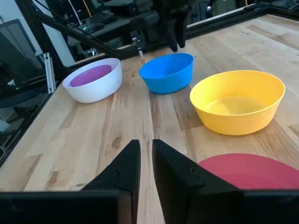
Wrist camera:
| the white bowl at (92, 88) along-axis offset from the gripper tips | 37 centimeters |
| end effector lateral offset to the white bowl at (92, 88) | left by 10 centimeters |
